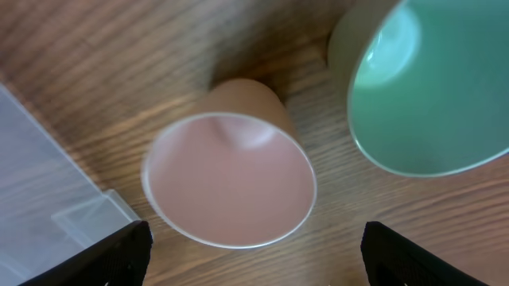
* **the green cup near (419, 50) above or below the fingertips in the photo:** Above
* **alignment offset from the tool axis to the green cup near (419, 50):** Right 10.2 cm and up 5.7 cm
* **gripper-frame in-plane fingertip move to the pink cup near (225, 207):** Left 1.6 cm and down 2.5 cm
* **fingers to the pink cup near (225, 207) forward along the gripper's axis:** 4.8 cm
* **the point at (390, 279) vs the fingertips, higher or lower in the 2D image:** Lower
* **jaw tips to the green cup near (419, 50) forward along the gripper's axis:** 9.5 cm
